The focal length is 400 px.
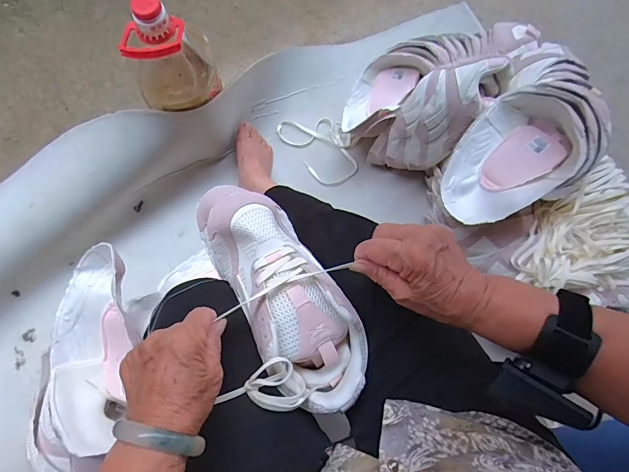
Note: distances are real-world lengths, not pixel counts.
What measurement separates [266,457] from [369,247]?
20.7 cm

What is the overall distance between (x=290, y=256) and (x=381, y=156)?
479 millimetres

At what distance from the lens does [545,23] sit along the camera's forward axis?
1011 mm

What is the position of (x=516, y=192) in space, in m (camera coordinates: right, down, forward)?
(0.311, -0.066, 0.631)

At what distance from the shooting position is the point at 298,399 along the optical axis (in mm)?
375

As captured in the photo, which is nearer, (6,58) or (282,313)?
(282,313)

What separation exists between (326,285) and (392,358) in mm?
106

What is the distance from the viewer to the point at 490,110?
2.204 ft

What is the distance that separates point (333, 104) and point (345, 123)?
0.409 feet

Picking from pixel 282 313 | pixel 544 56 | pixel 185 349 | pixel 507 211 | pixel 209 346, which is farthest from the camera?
pixel 544 56

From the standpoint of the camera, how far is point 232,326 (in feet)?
1.309

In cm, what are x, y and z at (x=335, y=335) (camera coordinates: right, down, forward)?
(2.0, 9.9, 39.7)

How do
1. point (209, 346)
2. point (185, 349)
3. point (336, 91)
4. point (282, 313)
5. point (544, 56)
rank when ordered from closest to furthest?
point (185, 349), point (209, 346), point (282, 313), point (544, 56), point (336, 91)

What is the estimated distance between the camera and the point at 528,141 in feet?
2.160

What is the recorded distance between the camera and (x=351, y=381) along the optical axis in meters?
0.389

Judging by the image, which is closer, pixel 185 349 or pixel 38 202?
pixel 185 349

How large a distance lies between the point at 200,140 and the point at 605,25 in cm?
101.8

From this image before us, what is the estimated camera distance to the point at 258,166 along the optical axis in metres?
0.789

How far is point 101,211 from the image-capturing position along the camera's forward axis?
74.6 cm

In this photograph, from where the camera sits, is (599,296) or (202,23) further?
(202,23)

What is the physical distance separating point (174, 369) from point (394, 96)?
0.703 metres

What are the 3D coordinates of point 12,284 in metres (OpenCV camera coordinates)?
(-0.569, 0.091, 0.718)

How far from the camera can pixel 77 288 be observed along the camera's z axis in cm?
47.5
